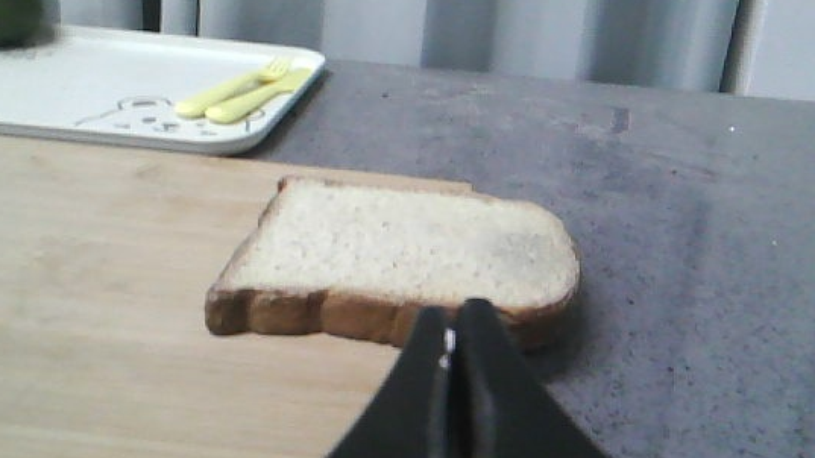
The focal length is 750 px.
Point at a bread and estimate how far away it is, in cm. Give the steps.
Pixel: (342, 260)
Edge pixels: (234, 254), (578, 275)
Size in the image = √((578 − 234)² + (275 − 254)²) = 345 px
True size ≈ 13.7 cm
Depth = focal length × true size / size in the image = 750 × 13.7 / 345 = 29.8 cm
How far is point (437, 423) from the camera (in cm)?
8.0
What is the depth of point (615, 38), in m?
0.769
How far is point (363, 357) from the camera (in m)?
0.267
